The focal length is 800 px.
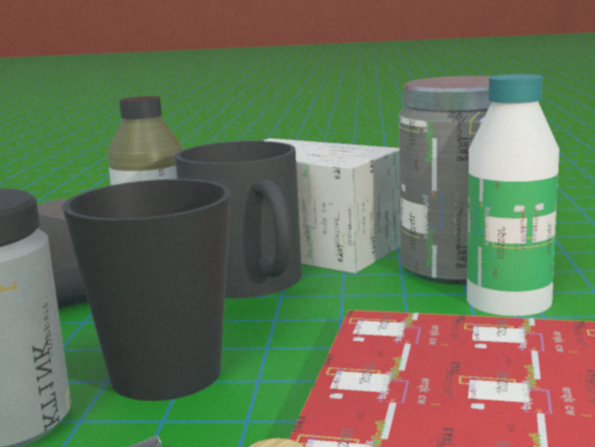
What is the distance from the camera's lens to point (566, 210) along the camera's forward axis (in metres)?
0.689

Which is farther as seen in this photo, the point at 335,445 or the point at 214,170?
the point at 214,170

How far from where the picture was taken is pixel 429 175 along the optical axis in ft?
1.672

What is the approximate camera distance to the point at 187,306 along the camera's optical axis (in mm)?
379

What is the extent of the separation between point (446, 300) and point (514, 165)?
101 mm

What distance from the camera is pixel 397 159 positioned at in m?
0.589

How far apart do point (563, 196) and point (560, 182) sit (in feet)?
0.179

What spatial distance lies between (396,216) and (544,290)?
150mm

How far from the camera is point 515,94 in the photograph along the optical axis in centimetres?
44.9

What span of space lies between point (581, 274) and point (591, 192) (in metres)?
0.232

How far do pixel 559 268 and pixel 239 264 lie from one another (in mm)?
220

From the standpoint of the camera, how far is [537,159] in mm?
449

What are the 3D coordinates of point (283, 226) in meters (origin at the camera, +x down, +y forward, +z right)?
(0.002, 0.479, -0.009)

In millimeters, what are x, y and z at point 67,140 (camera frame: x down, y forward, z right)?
(-122, 1177, -337)

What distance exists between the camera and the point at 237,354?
1.443ft

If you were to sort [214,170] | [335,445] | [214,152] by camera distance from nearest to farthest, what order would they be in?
[335,445] → [214,170] → [214,152]

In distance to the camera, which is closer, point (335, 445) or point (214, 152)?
point (335, 445)

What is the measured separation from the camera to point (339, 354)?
1.337 ft

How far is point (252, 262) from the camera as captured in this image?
0.517 m

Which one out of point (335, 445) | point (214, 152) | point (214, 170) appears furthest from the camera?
point (214, 152)

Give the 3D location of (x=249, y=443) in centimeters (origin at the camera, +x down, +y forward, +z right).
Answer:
(9.7, 35.1, -2.1)

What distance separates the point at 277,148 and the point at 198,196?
0.483 ft
